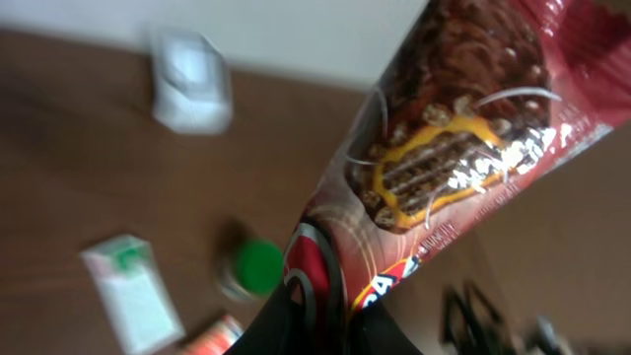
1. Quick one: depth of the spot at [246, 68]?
around 0.640 m
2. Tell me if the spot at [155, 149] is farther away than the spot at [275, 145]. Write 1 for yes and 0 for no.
0
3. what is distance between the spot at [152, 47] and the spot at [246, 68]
around 0.177 m
